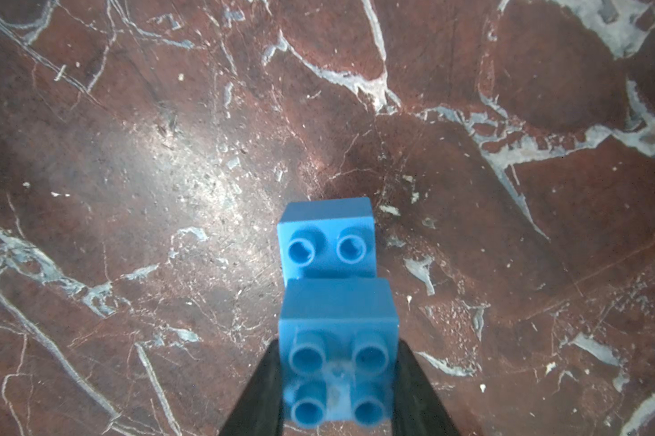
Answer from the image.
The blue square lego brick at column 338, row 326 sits 2 centimeters from the gripper's fingertips.
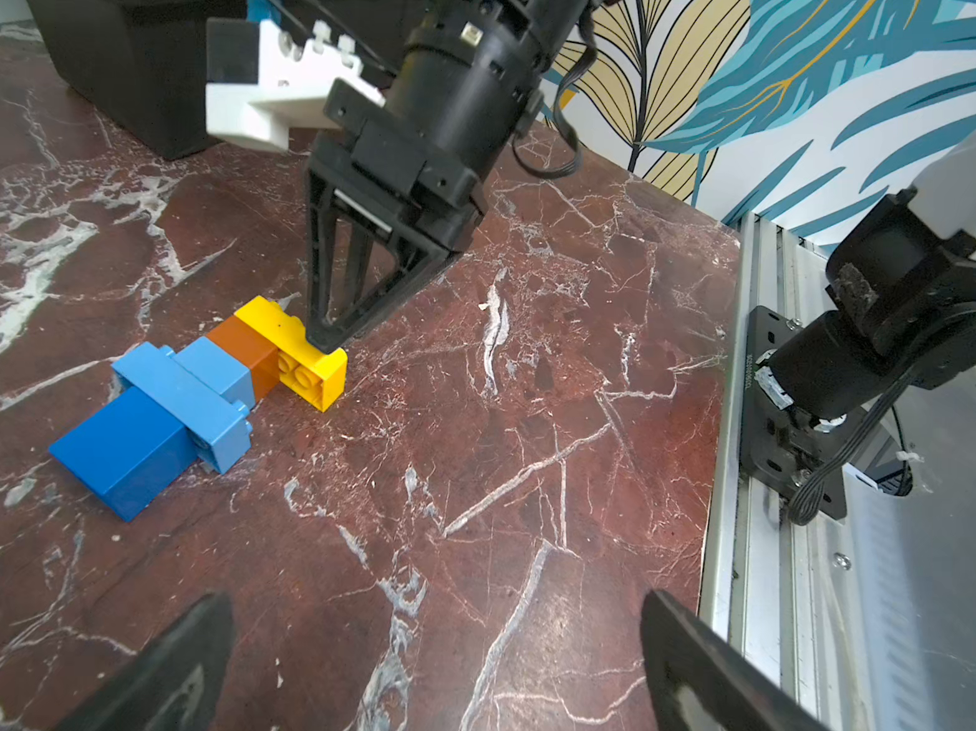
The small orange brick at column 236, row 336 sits 18 centimeters from the gripper's fingertips.
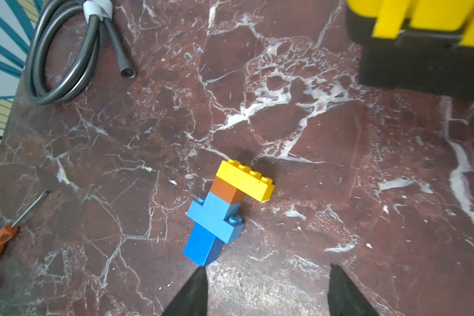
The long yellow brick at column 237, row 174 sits 16 centimeters from the gripper's fingertips.
